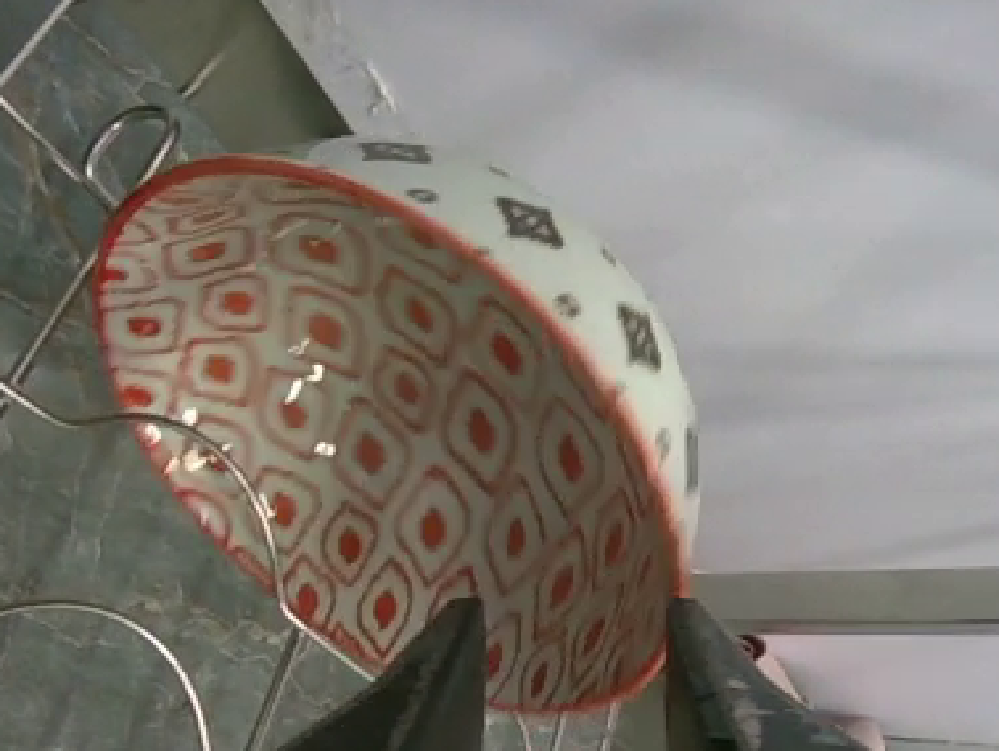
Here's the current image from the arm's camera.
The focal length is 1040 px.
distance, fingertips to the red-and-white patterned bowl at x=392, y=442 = 5cm.
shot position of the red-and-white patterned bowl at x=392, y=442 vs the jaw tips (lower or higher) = Higher.
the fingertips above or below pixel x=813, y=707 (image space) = Above.
